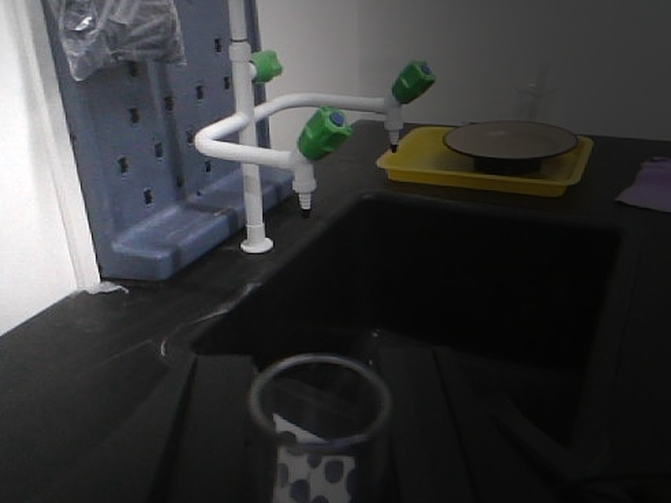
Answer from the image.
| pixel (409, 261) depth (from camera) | 1080 millimeters |
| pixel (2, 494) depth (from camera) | 547 millimeters |
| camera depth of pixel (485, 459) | 91 millimeters |
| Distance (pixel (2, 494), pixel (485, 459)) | 566 millimeters |
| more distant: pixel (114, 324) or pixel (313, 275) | pixel (313, 275) |
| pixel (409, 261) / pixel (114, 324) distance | 489 millimeters |
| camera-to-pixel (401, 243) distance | 1078 millimeters |
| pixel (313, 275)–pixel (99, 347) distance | 337 millimeters |
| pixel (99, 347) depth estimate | 732 millimeters |
